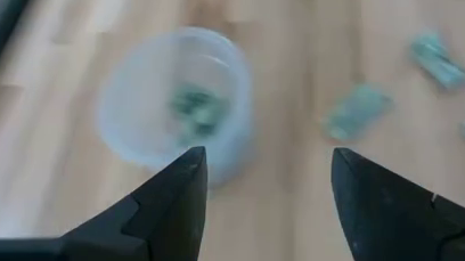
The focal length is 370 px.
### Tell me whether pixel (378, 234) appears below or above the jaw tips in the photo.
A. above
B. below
B.

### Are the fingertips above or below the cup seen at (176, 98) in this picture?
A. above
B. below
B.

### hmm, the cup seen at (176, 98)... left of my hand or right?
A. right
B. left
B.

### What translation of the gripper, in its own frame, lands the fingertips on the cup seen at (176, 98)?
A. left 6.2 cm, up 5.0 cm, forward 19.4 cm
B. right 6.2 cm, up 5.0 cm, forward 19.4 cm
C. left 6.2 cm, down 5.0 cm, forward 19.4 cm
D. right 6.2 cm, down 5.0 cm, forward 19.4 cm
C.

